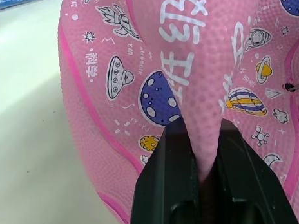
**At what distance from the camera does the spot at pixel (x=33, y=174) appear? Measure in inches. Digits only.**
8.2

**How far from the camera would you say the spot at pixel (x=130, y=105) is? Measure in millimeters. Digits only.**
118

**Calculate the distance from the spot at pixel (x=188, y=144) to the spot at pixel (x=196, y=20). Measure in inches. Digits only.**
1.3

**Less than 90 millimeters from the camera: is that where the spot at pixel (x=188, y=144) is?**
yes

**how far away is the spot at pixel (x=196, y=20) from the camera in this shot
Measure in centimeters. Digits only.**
6.3

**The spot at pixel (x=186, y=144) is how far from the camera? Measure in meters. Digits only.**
0.067

